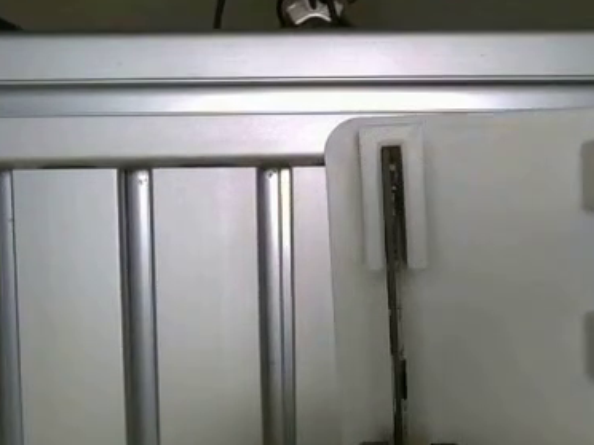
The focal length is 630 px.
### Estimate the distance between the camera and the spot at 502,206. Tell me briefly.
Roughly 0.166 meters.

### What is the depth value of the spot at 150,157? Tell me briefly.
Somewhere near 0.182 meters.

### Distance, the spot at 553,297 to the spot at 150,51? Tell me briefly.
My estimate is 0.131 meters.

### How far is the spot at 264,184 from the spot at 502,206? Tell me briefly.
approx 0.067 meters

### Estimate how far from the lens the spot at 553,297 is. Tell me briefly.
The camera is 0.165 meters from the spot at 553,297.

